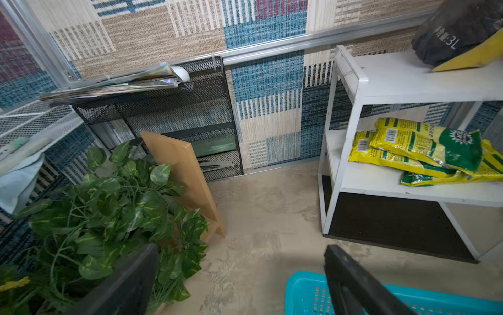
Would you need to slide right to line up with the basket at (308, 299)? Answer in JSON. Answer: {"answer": true}
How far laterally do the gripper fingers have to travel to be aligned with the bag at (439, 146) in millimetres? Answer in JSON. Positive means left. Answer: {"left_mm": -335}
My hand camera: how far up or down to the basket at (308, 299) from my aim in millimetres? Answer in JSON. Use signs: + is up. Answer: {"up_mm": -275}
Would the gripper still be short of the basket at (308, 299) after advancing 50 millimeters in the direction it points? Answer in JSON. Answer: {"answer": true}
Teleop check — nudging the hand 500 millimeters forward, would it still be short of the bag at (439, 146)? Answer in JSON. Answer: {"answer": false}
